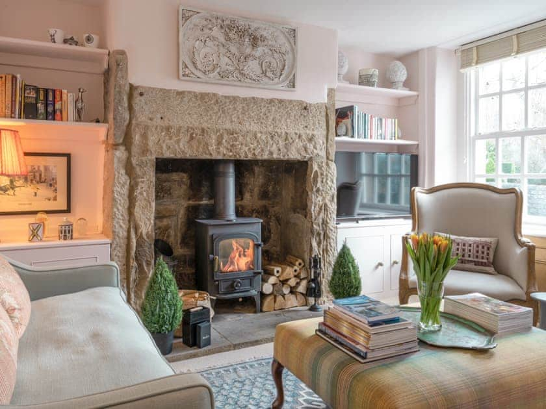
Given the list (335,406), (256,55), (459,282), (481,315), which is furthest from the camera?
(256,55)

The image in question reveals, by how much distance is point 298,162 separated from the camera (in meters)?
3.90

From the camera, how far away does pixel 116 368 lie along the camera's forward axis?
4.28 feet

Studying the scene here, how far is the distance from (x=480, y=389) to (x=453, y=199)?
2319 millimetres

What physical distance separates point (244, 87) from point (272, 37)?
465mm

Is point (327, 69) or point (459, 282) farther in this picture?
point (327, 69)

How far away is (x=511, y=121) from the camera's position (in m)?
3.98

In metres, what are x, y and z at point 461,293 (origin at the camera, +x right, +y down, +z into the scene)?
(1.21, 0.57, 2.83)

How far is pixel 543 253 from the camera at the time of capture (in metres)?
3.47

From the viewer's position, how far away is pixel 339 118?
409 cm

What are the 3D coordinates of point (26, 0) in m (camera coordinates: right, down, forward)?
(-1.70, -1.42, 3.06)

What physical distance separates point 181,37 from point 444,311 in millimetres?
2480

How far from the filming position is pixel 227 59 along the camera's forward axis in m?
3.32

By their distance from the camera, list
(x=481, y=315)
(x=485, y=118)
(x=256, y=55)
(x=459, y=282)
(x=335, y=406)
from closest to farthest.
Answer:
(x=335, y=406) < (x=481, y=315) < (x=459, y=282) < (x=256, y=55) < (x=485, y=118)

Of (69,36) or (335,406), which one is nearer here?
(335,406)

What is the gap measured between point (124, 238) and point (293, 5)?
2097 mm

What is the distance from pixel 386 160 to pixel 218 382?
258cm

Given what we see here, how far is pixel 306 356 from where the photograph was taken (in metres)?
1.75

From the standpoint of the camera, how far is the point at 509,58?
380 centimetres

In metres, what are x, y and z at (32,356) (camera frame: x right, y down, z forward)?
(-0.76, 0.48, 1.41)

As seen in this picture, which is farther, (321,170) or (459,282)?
(321,170)

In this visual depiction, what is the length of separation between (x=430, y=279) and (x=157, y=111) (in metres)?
2.15

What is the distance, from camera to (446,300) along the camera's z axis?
6.98 ft
